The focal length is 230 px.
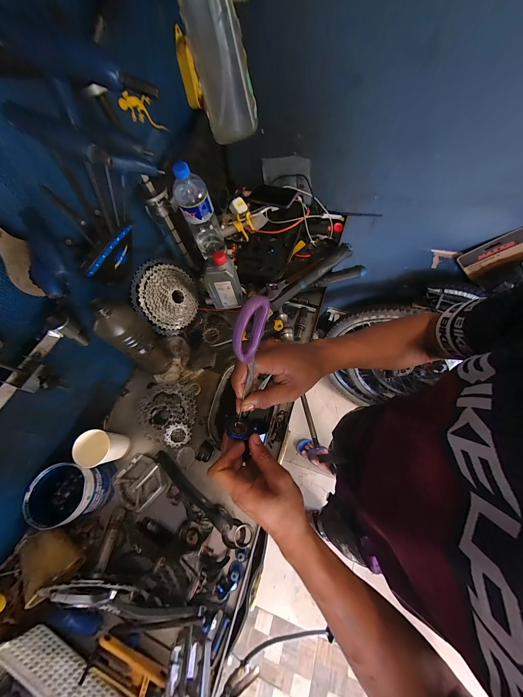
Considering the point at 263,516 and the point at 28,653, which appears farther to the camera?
the point at 28,653

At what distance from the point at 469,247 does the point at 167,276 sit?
3.092ft

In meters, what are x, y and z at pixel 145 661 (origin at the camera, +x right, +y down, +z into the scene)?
(-0.190, 0.511, 0.380)

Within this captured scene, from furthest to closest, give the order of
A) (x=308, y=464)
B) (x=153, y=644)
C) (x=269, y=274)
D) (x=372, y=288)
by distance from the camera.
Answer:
1. (x=308, y=464)
2. (x=372, y=288)
3. (x=269, y=274)
4. (x=153, y=644)

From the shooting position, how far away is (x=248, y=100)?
0.264 meters

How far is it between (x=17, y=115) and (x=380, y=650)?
65.9cm

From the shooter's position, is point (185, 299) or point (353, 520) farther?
point (185, 299)

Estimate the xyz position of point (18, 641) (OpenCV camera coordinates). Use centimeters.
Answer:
(-38.2, 46.1, 36.7)

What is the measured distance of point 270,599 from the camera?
108.0cm

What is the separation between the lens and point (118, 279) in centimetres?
51.6

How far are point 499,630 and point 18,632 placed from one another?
703 millimetres

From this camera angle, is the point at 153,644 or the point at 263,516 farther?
the point at 153,644

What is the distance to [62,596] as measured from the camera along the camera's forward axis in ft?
1.146

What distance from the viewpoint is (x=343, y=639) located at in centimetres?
25.0

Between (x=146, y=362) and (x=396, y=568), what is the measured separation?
0.598 m

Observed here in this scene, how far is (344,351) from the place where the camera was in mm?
326

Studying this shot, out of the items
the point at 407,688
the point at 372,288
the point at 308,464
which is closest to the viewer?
the point at 407,688

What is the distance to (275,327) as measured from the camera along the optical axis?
58.6 centimetres

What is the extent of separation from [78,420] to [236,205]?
2.374 ft

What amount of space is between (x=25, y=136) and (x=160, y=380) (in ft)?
1.537

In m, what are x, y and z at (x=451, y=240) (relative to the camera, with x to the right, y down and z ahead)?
(0.623, -0.354, 0.764)

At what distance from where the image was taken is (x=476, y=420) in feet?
0.681

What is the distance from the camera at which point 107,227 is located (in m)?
0.388
